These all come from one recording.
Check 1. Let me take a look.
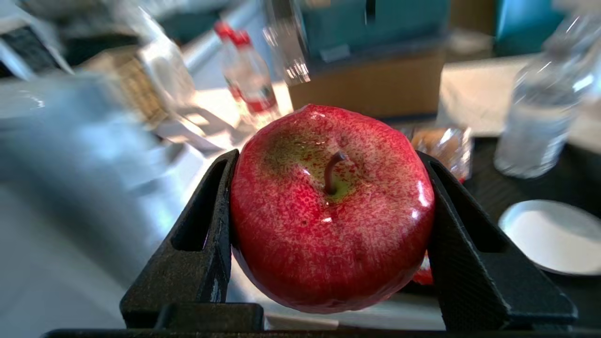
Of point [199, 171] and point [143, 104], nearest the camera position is point [199, 171].
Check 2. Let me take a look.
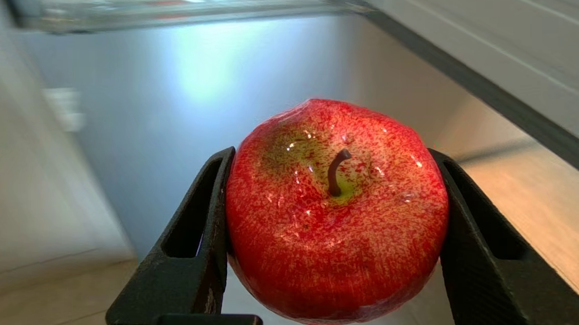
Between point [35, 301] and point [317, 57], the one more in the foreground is point [317, 57].
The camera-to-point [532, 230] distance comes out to 1225 mm.
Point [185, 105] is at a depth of 716 mm.
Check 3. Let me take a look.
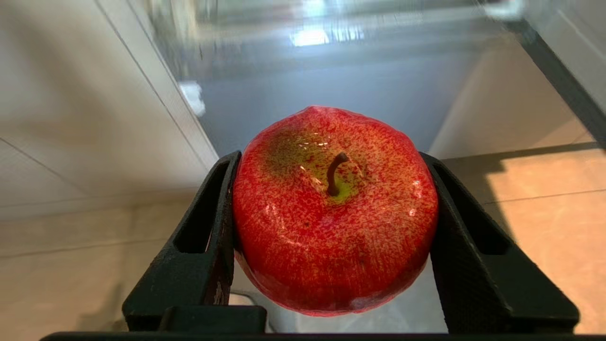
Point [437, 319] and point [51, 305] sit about 1308 mm from each other.
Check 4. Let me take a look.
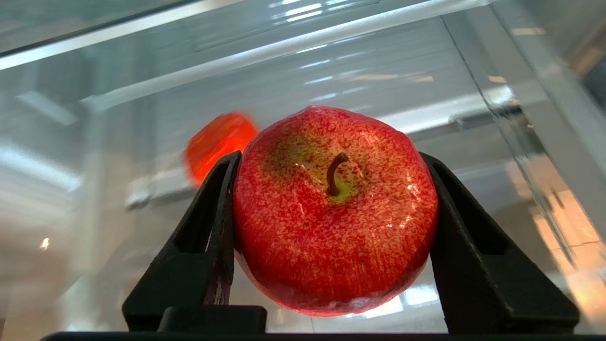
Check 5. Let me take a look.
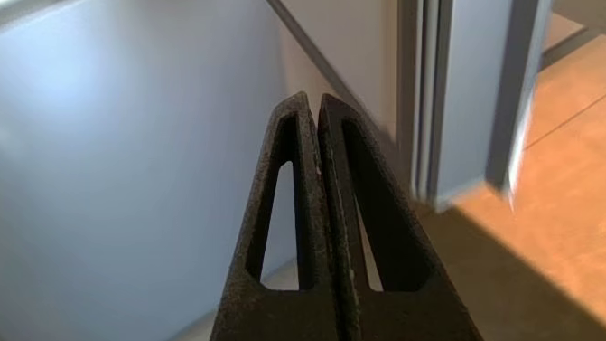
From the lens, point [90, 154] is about 858 mm away.
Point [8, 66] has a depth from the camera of 713 mm.
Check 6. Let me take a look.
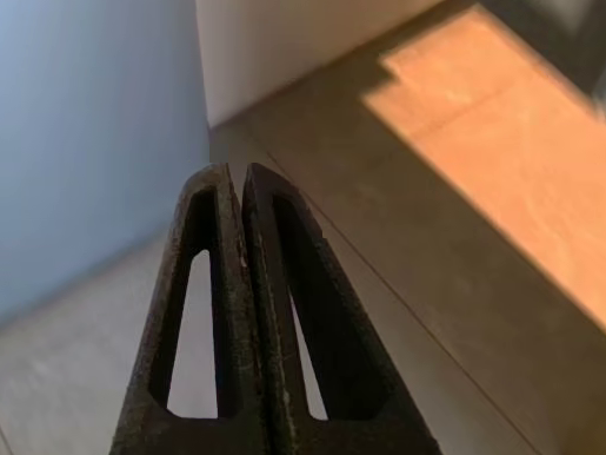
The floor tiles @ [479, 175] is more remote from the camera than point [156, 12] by 427 mm.
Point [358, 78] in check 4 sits 353 mm from the camera.
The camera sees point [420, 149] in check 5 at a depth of 384 mm.
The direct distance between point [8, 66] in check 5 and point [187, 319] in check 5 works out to 683 mm.
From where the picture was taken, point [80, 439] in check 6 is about 1053 mm away.
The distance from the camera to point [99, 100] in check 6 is 921 mm.
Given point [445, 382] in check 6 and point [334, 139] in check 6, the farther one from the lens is point [334, 139] in check 6.
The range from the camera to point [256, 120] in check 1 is 695 mm.
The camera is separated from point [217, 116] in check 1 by 728 mm.
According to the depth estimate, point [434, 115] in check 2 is 1162 mm from the camera.
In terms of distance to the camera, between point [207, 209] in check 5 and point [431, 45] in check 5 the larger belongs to point [207, 209] in check 5.
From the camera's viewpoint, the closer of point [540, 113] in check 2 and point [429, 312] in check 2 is point [540, 113] in check 2.
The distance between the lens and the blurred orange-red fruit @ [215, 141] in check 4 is 290 mm.
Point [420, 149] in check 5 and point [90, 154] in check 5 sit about 615 mm from each other.
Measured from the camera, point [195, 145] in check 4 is 300 mm away.
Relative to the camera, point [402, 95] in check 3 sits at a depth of 696 mm.
